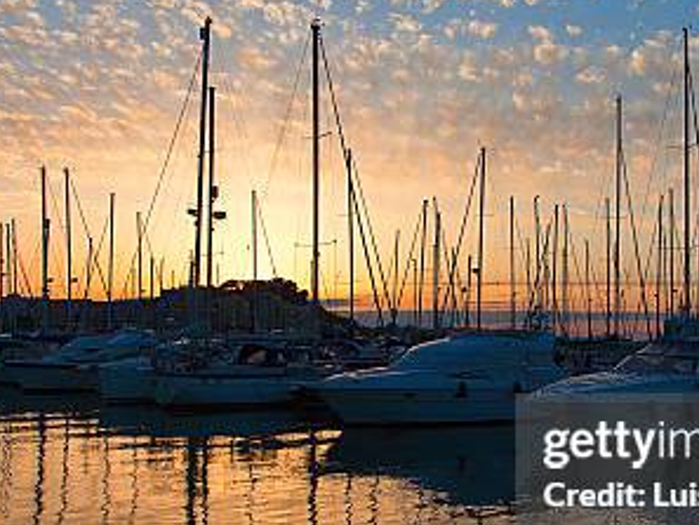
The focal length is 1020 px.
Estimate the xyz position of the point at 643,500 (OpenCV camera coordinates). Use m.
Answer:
(5.40, 4.37, 18.31)

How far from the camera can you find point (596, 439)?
77.0ft

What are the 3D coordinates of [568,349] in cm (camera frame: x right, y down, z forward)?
(1078, 431, 4951)

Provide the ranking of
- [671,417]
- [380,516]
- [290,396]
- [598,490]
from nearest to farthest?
1. [380,516]
2. [598,490]
3. [671,417]
4. [290,396]

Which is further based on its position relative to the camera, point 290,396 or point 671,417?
point 290,396

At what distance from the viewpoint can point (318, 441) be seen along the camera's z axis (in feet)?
86.3

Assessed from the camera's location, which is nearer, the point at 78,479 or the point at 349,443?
the point at 78,479

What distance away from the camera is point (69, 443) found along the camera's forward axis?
2580cm

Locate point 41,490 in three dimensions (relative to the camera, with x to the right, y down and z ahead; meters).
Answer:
(-5.59, 4.16, 18.50)

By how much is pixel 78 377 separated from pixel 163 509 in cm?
2750

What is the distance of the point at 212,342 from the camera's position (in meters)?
40.3

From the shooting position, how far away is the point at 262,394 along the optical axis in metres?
34.8

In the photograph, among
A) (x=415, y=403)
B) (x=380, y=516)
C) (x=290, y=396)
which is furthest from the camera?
(x=290, y=396)

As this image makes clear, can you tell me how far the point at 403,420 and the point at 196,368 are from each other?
31.7ft

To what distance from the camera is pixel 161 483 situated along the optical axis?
19.3 m

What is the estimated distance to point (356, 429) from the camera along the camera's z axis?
94.3ft

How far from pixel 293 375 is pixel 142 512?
63.5 ft

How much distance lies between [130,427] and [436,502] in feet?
49.1

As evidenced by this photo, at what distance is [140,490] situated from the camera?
729 inches

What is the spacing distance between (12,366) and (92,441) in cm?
1980

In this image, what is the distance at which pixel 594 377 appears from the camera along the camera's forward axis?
80.8 ft

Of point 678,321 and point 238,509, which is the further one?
point 678,321

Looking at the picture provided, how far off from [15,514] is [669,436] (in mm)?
14632
